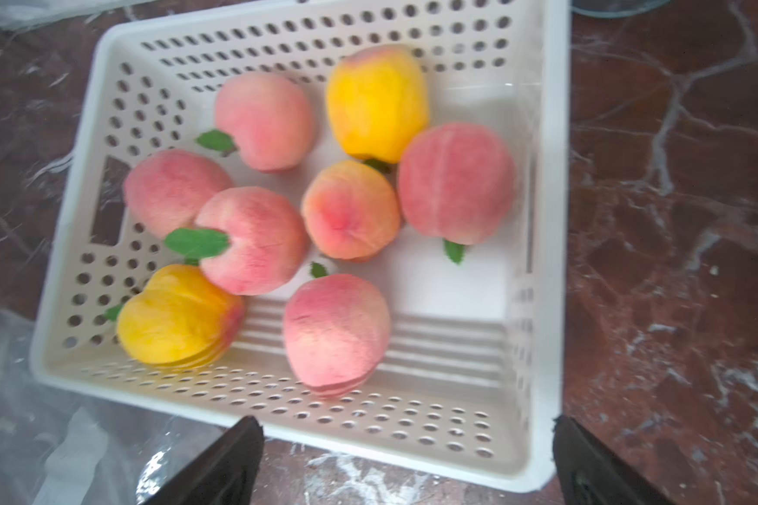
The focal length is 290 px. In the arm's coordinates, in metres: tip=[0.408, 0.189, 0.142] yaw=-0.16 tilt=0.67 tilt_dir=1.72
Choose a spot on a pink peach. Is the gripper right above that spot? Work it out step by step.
Pink peach: at (256, 215)
Where the gripper would land: (446, 364)
Gap right in the picture: about -0.123 m
Gap up in the picture: about 0.097 m
Picture right, in the arm's axes = (cos(yaw), sin(yaw)) = (cos(-0.16), sin(-0.16)) = (0.987, -0.159)
Picture up, in the arm's axes = (-sin(yaw), cos(yaw)) = (0.159, 0.987)
Move = gap right * picture right + gap up * picture up = -0.123 * (0.987, -0.159) + 0.097 * (0.159, 0.987) = (-0.106, 0.115) m
Goal = tip + move = (0.408, 0.189) + (-0.106, 0.115) = (0.302, 0.304) m
Distance to move = sqrt((-0.106)^2 + 0.115^2) = 0.156 m
Lined up (within 0.02 m)? 0.156 >= 0.02, so no
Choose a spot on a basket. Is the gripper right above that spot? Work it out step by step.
Basket: at (456, 407)
Where the gripper would land: (446, 364)
Gap right in the picture: about 0.007 m
Gap up in the picture: about -0.025 m
Picture right, in the arm's axes = (cos(yaw), sin(yaw)) = (cos(-0.16), sin(-0.16)) = (0.987, -0.159)
Picture up, in the arm's axes = (-sin(yaw), cos(yaw)) = (0.159, 0.987)
Move = gap right * picture right + gap up * picture up = 0.007 * (0.987, -0.159) + (-0.025) * (0.159, 0.987) = (0.003, -0.026) m
Goal = tip + move = (0.408, 0.189) + (0.003, -0.026) = (0.411, 0.163) m
Distance to move = sqrt(0.003^2 + (-0.026)^2) = 0.026 m
Lined up (within 0.02 m)? 0.026 >= 0.02, so no
